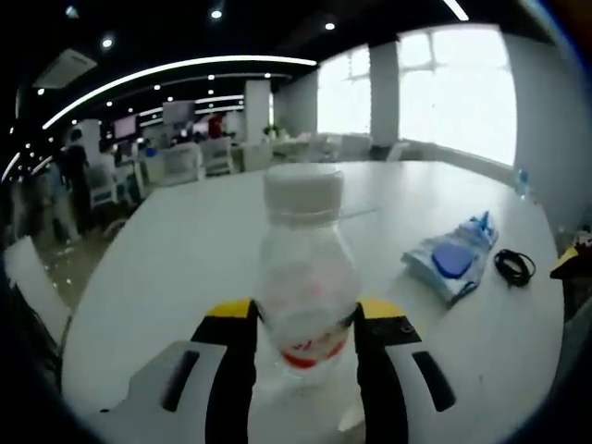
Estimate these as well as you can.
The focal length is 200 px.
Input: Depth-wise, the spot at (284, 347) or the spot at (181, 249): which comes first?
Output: The spot at (284, 347)
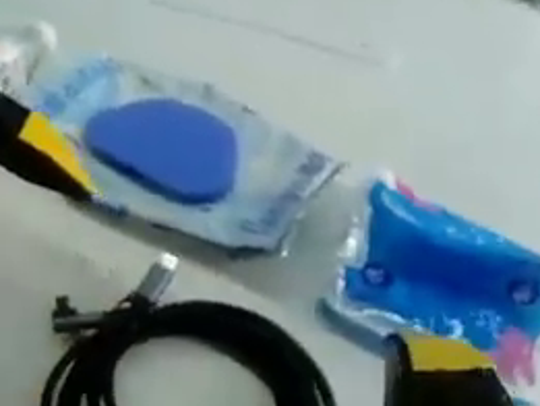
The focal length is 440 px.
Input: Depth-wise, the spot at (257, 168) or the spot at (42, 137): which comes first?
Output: The spot at (42, 137)
